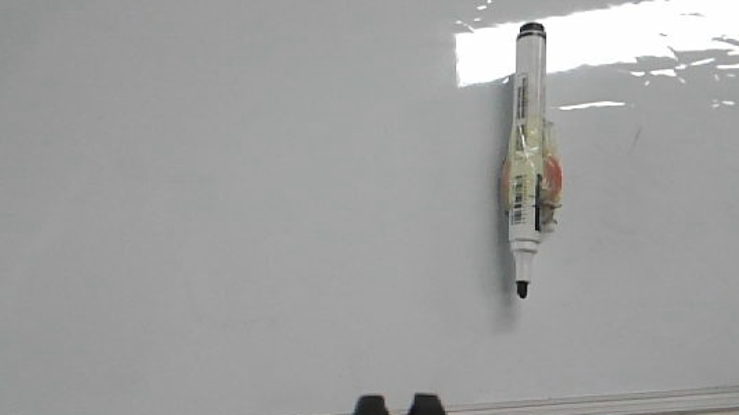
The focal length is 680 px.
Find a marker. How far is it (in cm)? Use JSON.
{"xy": [533, 181], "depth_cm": 31.9}
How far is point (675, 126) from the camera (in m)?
0.352
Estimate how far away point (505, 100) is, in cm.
36.0
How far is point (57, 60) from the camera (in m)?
0.375
